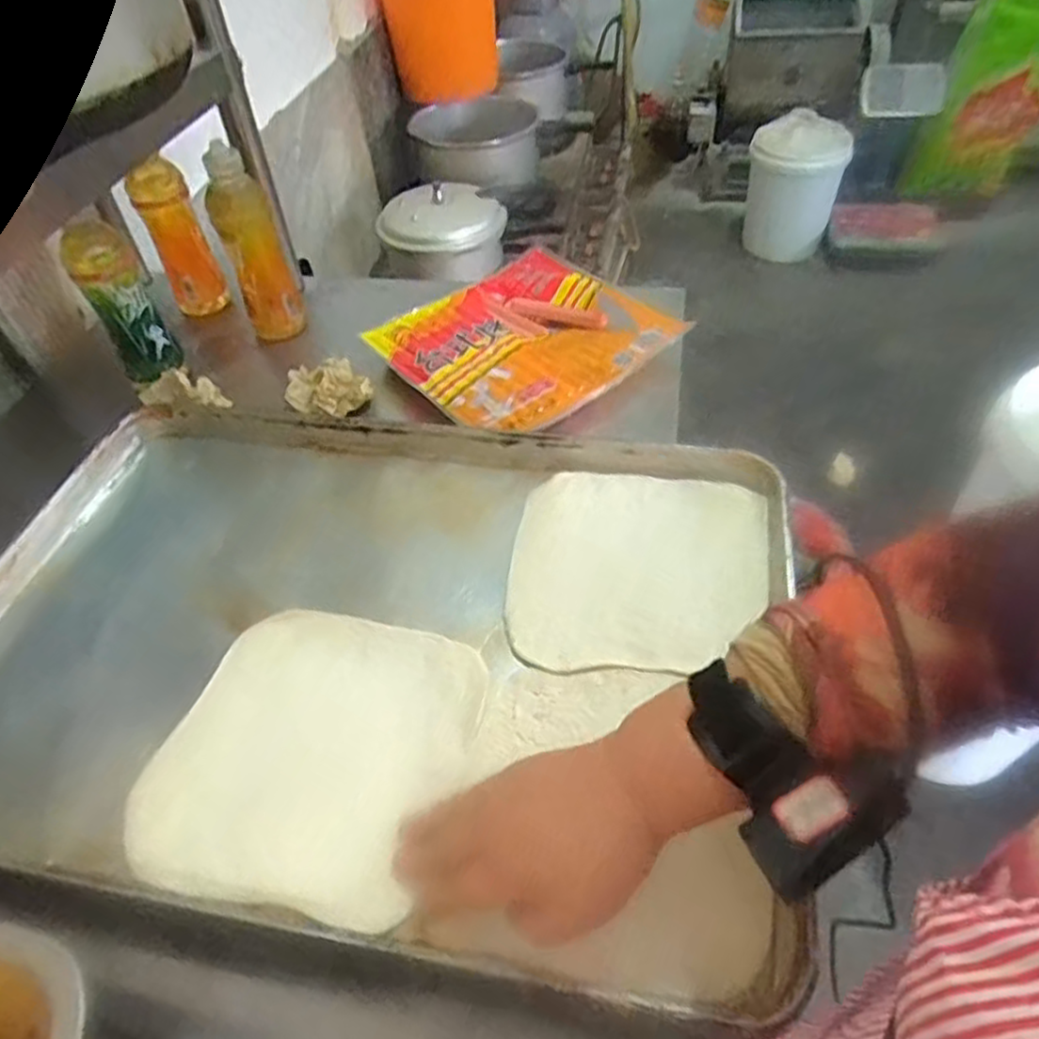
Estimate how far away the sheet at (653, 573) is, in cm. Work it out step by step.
Edge pixels: (508, 577), (770, 578)
True size ≈ 20.2 cm
Size in the image = √((770 − 508)² + (578 − 577)²) = 262 px
Focal length ≈ 730 px
Depth = focal length × true size ÷ size in the image = 730 × 20.2 ÷ 262 = 56.3 cm
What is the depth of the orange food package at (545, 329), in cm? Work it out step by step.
Edge pixels: (363, 339), (690, 322)
True size ≈ 38.3 cm
Size in the image = √((690 − 363)² + (339 − 322)²) = 327 px
Depth = focal length × true size ÷ size in the image = 730 × 38.3 ÷ 327 = 85.5 cm
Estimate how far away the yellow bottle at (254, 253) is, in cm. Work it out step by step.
Edge pixels: (212, 142), (291, 339)
True size ≈ 25.8 cm
Size in the image = √((291 − 212)² + (339 − 142)²) = 212 px
Depth = focal length × true size ÷ size in the image = 730 × 25.8 ÷ 212 = 88.8 cm
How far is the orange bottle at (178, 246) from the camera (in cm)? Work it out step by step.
Edge pixels: (144, 161), (214, 315)
True size ≈ 21.6 cm
Size in the image = √((214 − 144)² + (315 − 161)²) = 169 px
Depth = focal length × true size ÷ size in the image = 730 × 21.6 ÷ 169 = 93.3 cm
